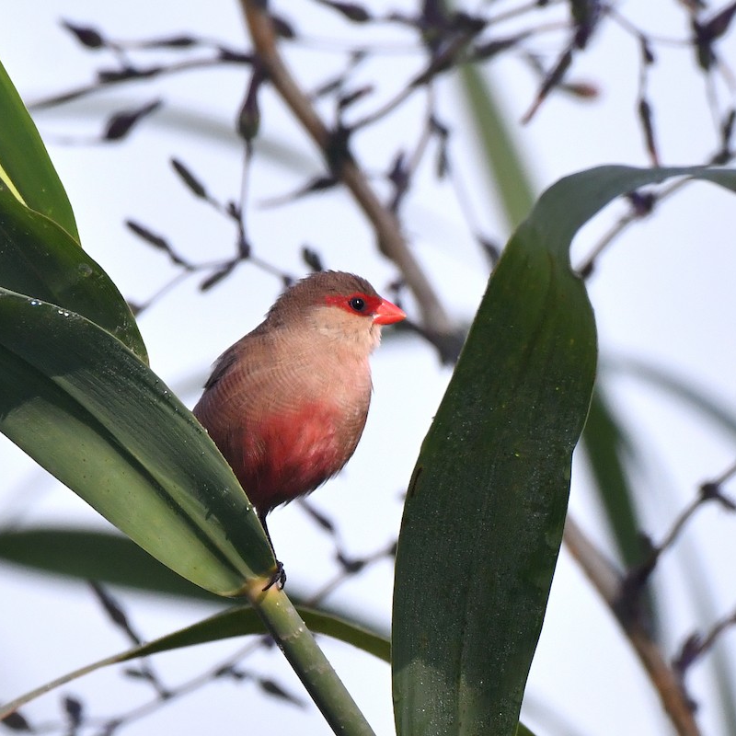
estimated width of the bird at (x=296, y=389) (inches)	1.4
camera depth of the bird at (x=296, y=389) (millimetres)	398
